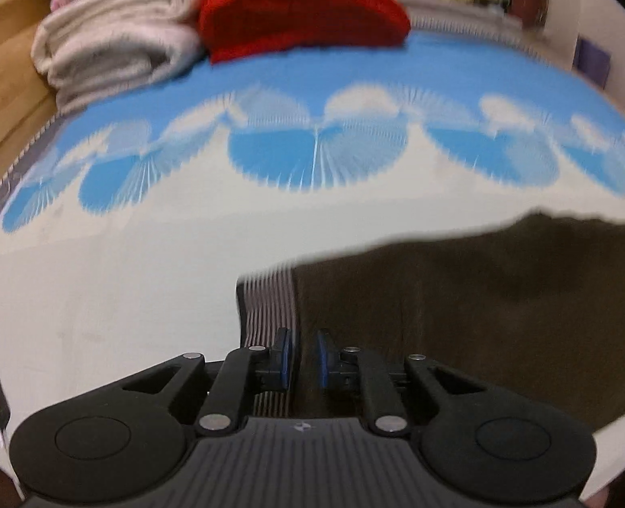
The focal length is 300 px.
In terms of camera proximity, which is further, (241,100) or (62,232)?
(241,100)

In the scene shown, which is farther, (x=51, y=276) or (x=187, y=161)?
(x=187, y=161)

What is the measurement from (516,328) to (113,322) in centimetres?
36.2

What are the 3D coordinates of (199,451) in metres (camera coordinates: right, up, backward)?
(-0.023, -0.040, -0.048)

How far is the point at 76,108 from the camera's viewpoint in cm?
65.4

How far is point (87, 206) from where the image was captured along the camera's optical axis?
0.358 m

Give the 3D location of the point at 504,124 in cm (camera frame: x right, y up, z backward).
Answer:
(35.3, 24.1, -43.4)

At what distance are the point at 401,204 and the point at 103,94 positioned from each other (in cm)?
90.4

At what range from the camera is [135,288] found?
26.4 cm

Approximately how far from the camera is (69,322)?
242 millimetres

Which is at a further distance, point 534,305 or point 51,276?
point 51,276

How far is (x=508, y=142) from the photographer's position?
0.399 m

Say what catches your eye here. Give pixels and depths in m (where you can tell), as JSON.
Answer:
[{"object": "red cloth", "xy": [305, 22], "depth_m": 0.612}, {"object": "lighter striped waistband", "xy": [269, 308], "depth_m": 0.189}, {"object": "sheet", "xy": [111, 296], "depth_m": 0.259}, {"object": "beige folded blanket", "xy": [111, 46], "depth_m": 0.532}, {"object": "pants", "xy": [474, 316]}]

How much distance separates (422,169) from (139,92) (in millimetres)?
768

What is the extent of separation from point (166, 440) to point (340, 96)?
55.2 centimetres

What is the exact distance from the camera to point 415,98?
1.581 feet

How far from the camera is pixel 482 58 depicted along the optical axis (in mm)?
702

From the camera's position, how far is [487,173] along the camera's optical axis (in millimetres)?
346
